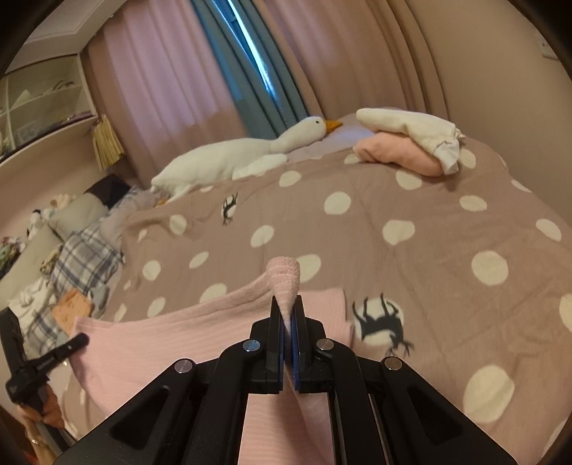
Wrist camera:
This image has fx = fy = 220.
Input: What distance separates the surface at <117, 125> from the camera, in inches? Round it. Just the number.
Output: 46
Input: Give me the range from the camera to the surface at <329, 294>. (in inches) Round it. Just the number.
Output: 13
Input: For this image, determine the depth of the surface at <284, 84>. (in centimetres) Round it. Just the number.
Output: 102
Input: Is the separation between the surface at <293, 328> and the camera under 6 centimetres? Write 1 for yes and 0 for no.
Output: 0
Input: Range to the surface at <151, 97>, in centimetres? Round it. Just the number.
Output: 111
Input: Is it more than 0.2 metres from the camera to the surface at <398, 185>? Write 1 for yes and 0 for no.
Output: 1
